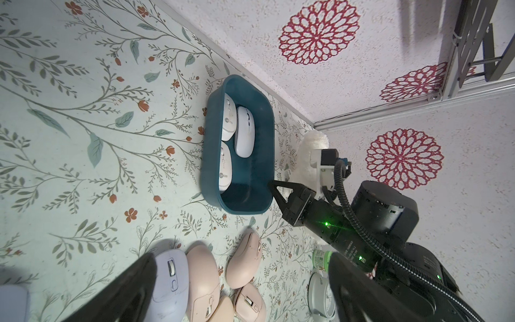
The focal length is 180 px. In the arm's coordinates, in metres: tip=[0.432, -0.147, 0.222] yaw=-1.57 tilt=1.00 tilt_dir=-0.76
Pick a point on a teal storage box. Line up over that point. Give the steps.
Teal storage box: at (245, 198)
Going straight down, the gripper lands at: (126, 222)
Error right in the picture ≈ 0.230 m
Error up in the picture ≈ 0.028 m
Picture right, in the arm's axes = (cos(yaw), sin(yaw)) = (cos(-1.57), sin(-1.57)) = (0.001, -1.000)
Picture up, in the arm's axes = (-sin(yaw), cos(yaw)) = (1.000, 0.001)
Move = error right × picture right + error up × picture up = 0.230 × (0.001, -1.000) + 0.028 × (1.000, 0.001) = (0.028, -0.230) m
New position = tip + move = (0.432, -0.147) + (0.028, -0.230) = (0.460, -0.377) m
Length of the move = √(0.028² + (-0.230)²) = 0.232 m
Lined up already (within 0.02 m)? 0.232 ≥ 0.02, so no
